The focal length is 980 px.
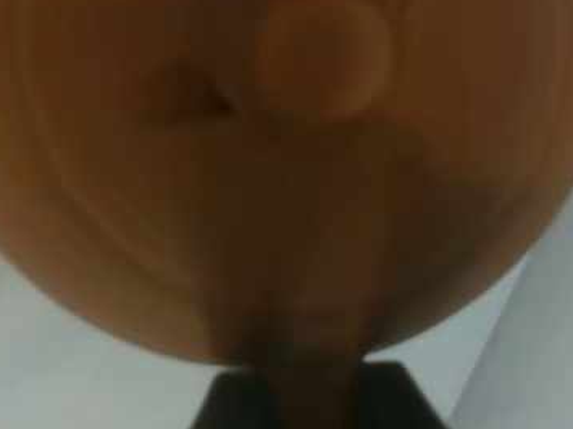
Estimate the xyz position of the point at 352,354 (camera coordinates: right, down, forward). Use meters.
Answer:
(0.008, 0.016, 0.115)

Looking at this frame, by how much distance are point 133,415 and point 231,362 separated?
7.64 inches

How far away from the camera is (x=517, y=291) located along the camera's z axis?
17.39 inches

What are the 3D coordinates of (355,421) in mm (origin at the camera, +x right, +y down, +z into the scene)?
(7, 22, 108)

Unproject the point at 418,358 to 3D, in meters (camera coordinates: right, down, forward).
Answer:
(0.055, 0.060, 0.415)

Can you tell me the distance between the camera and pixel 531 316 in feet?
1.452

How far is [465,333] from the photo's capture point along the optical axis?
1.411ft

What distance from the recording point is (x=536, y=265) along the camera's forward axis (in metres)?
0.436

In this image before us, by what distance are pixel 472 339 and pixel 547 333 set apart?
0.113 feet

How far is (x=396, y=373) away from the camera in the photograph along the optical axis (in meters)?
0.112

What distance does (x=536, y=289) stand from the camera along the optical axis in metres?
0.438

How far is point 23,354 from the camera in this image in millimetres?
259

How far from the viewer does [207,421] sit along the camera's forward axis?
10.4 centimetres

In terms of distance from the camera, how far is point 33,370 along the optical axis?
26.5cm
